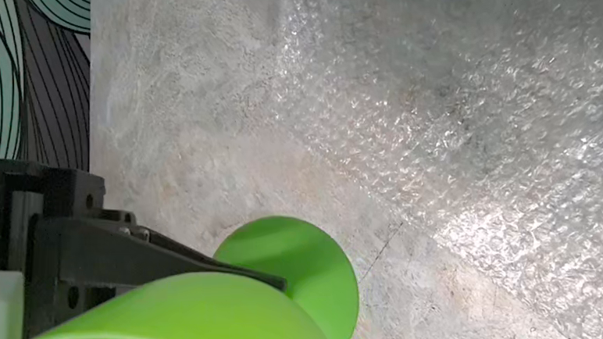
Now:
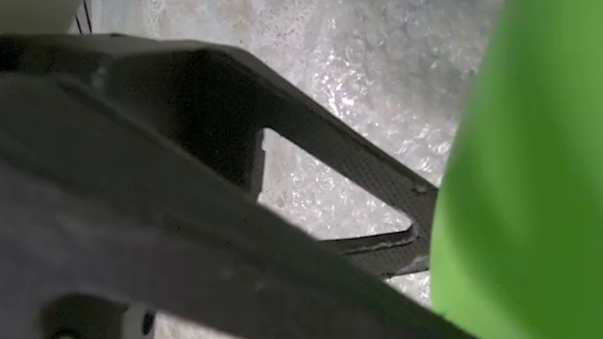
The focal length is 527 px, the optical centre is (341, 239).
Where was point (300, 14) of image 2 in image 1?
out of view
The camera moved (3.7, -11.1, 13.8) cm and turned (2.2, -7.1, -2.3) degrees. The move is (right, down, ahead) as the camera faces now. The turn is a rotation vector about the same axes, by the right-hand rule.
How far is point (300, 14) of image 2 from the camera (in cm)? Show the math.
In image 1: out of view, so can't triangulate
Estimated depth ≈ 23.3 cm
